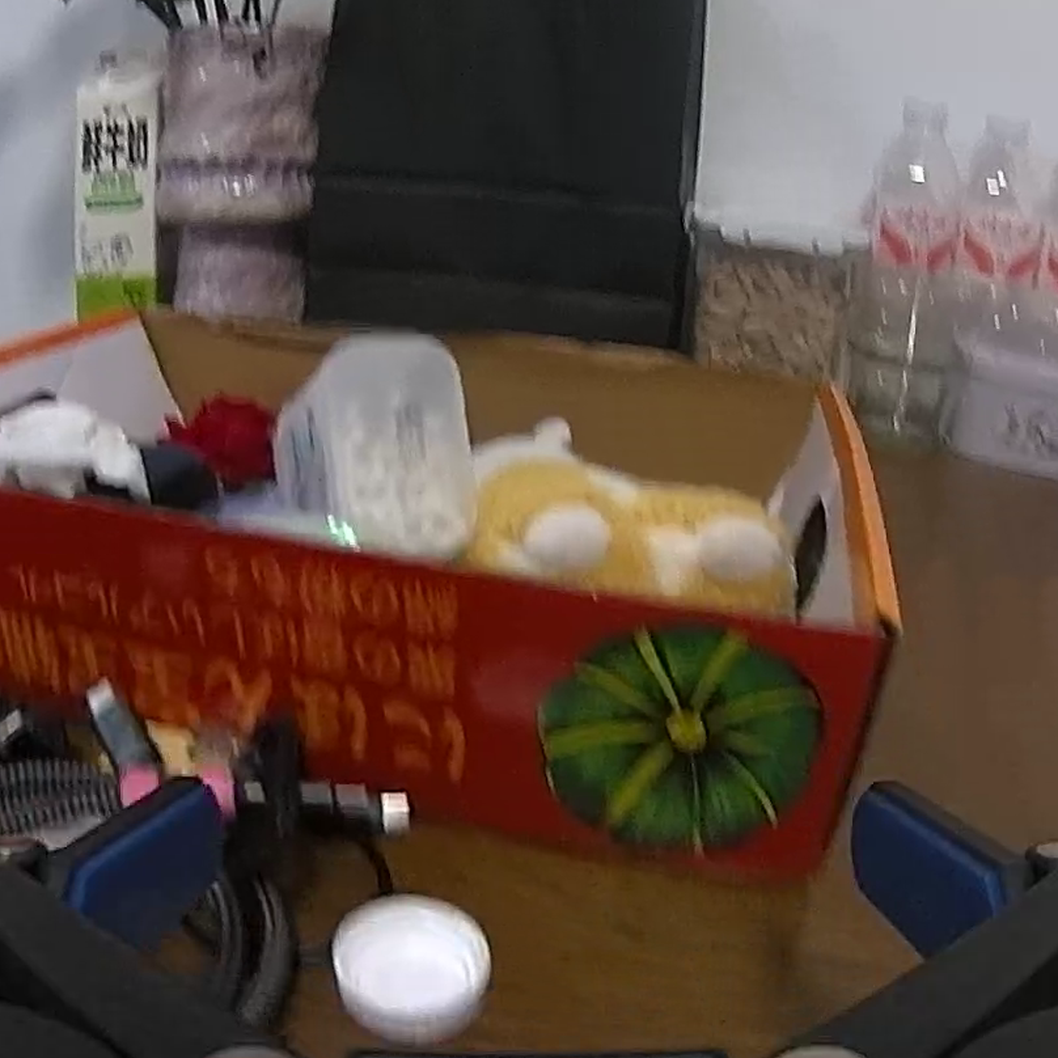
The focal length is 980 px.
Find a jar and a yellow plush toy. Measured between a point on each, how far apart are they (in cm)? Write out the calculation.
Jar: at (767, 300), depth ≈ 60.2 cm
Yellow plush toy: at (630, 534), depth ≈ 27.8 cm
Gap in the image plane ≈ 19.9 cm
Depth gap = 60.2 − 27.8 = 32.4 cm
Straight-line distance = √(gap in the image plane² + depth gap²) = √(19.9² + 32.4²) = 38.0 cm
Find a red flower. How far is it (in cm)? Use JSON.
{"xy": [225, 428], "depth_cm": 40.5}
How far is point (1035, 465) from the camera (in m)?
0.567
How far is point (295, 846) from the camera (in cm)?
21.9
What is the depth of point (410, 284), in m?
0.647
